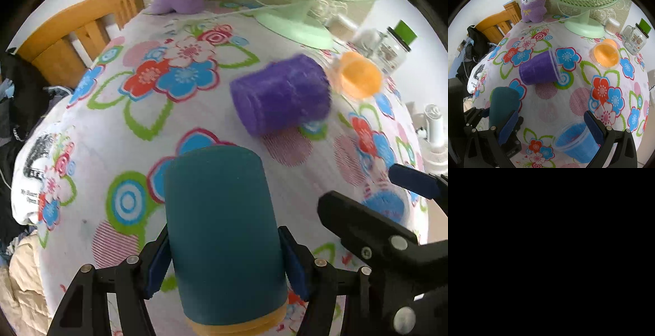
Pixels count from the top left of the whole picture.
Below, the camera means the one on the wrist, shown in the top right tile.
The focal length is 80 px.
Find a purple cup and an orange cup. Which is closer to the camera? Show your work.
Purple cup: pixel (538, 68), depth ≈ 13.5 cm
Orange cup: pixel (605, 55), depth ≈ 18.6 cm
Compare the depths: 13.5 < 18.6
Answer: purple cup
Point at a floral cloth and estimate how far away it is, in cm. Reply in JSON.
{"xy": [551, 103], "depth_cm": 17.5}
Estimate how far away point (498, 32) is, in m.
0.457
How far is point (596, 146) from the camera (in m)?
0.124
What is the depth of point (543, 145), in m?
0.150
